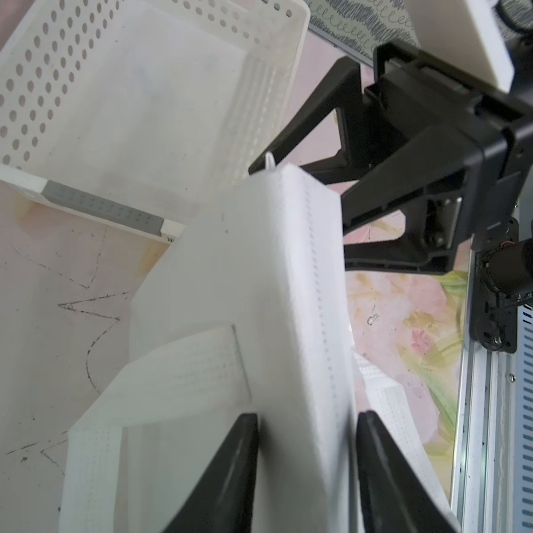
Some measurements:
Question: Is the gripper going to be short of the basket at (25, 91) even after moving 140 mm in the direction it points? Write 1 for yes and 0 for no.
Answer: 1

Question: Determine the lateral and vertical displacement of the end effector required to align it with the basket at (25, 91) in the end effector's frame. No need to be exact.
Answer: left: 9 in and up: 4 in

